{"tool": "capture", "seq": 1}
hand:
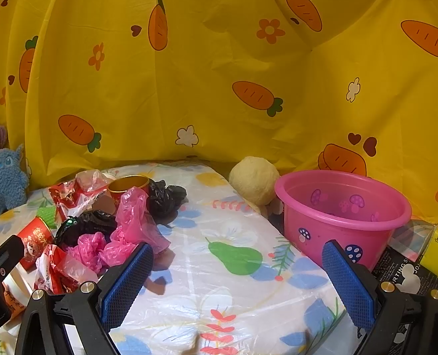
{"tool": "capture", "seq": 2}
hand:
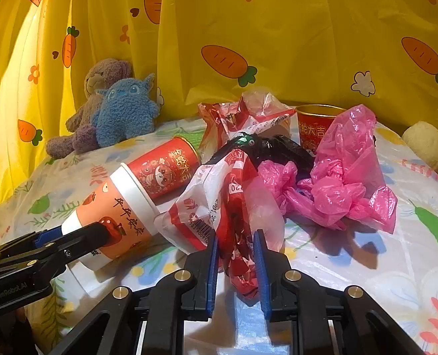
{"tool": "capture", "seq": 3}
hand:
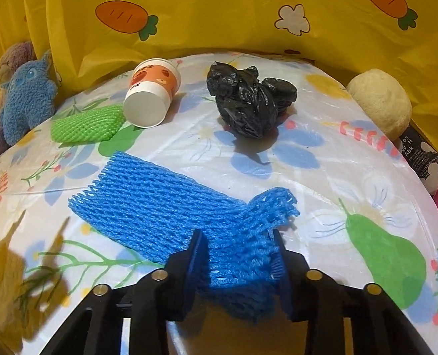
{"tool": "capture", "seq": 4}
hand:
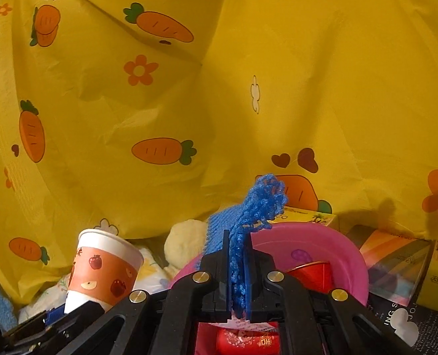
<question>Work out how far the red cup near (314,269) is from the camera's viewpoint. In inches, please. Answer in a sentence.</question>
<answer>That's 8.0 in.</answer>
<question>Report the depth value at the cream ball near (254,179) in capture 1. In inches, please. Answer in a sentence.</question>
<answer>It's roughly 20.9 in from the lens.</answer>
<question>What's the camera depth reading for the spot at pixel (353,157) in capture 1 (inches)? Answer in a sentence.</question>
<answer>I'd estimate 18.8 in.</answer>
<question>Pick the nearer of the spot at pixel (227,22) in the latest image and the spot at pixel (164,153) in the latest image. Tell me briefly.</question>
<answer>Closer: the spot at pixel (227,22) in the latest image</answer>
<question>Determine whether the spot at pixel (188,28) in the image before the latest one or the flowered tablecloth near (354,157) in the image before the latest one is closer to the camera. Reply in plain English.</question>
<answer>Looks like the flowered tablecloth near (354,157) in the image before the latest one.</answer>
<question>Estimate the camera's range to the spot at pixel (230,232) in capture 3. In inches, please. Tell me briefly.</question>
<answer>4.8 in.</answer>
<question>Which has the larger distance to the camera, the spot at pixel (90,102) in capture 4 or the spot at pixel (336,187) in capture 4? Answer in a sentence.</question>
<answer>The spot at pixel (90,102) in capture 4 is farther.</answer>
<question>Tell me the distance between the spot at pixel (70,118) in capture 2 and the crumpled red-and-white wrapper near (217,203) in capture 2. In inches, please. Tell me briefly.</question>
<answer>Approximately 31.0 in.</answer>
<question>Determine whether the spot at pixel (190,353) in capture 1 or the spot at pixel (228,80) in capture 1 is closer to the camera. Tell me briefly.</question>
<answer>Going with the spot at pixel (190,353) in capture 1.</answer>
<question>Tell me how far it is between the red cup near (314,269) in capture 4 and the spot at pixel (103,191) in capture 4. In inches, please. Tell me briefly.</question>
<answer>~19.3 in</answer>
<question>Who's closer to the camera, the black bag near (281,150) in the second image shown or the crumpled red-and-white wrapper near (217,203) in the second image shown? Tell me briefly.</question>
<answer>The crumpled red-and-white wrapper, I think.</answer>
